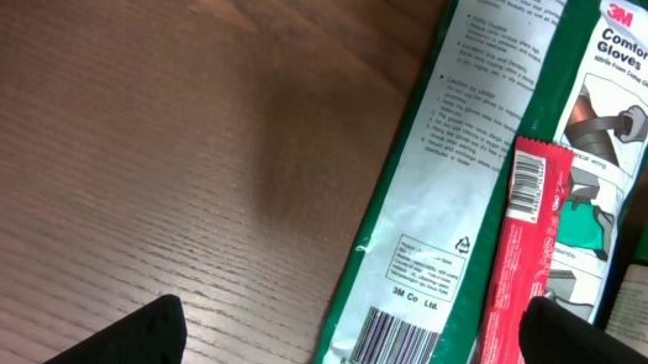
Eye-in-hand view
sideways move needed to align with the black printed barcode at (394,348)? -> To be in line with the black printed barcode at (394,348), the fingertips should slide 2.2 centimeters right.
How much does the wrist need to advance for the fingertips to be even with the black printed barcode at (394,348)? -> Along the gripper's pointing direction, the black printed barcode at (394,348) lies ahead of the fingertips by 6.5 centimeters.
How far is the white barcode label at (528,164) beyond where the jaws currently end, along the gripper axis? -> Looking down the gripper's axis, the fingertips are behind the white barcode label at (528,164) by 10.7 centimeters.
Relative to the gripper, how far over to the left or right is the white barcode label at (528,164)? -> The horizontal offset in the image from the tool tip to the white barcode label at (528,164) is 8.7 centimeters right.
